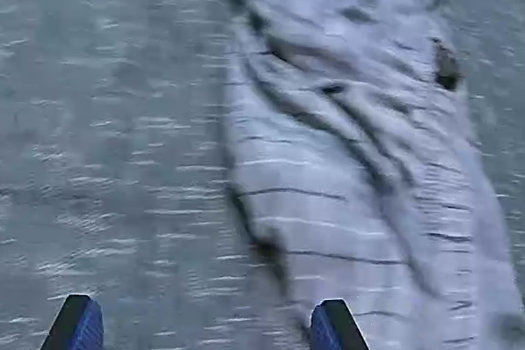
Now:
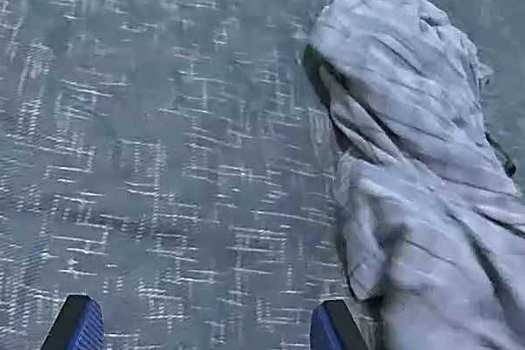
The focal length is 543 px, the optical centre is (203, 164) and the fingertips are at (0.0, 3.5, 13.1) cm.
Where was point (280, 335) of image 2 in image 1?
[214, 309]
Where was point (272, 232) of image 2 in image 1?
[203, 189]
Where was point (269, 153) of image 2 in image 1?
[195, 100]
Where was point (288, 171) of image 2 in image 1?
[217, 117]
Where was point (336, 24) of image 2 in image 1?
out of view
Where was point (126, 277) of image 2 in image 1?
[29, 253]
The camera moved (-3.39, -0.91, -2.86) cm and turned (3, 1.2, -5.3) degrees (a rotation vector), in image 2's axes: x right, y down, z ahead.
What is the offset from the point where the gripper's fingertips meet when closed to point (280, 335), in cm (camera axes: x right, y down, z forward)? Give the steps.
In image 1: (214, 309)
Lens distortion: small
Corrected for the turn = (214, 309) rotated by (-3, -1.2, 5.3) degrees = (188, 340)
Shift in x = 188 − 280 = -92 px
Pixels from centre = 188 − 203 = -15 px
Depth = (focal length × move right − pixels from centre × move ahead) / shift = (543 × (-3.39) − (-15) × (-2.86)) / (-92) = (-1840.77 − 42.9) / (-92) = -1883.67 / (-92) = 20.5 cm
Right of the camera ≈ 3.0 cm
Down from the camera ≈ 6.7 cm
Offset = (right, down, depth) − fingertips = (3.0, 6.7, 20.5) − (0.0, 3.5, 13.1) = (3.0, 3.2, 7.4) cm
Between the fingers? no
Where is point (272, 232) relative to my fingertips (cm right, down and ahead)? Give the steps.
In image 1: (203, 189)
Lens distortion: small
Corrected for the turn = (203, 189) rotated by (-3, -1.2, 5.3) degrees = (188, 217)
Shift in x = 188 − 272 = -84 px
Pixels from centre = 188 − 203 = -15 px
Depth = (focal length × move right − pixels from centre × move ahead) / shift = (543 × (-3.39) − (-15) × (-2.86)) / (-84) = (-1840.77 − 42.9) / (-84) = -1883.67 / (-84) = 22.4 cm
Right of the camera = (x − centre x) × depth / focal length = (272 − 203) × 22.4 / 543 = 2.8 cm
Down from the camera = (y − centre y) × depth / focal length = (232 − 164) × 22.4 / 543 = 2.8 cm
Offset = (right, down, depth) − fingertips = (2.8, 2.8, 22.4) − (0.0, 3.5, 13.1) = (2.8, -0.7, 9.3) cm
Between the fingers? no
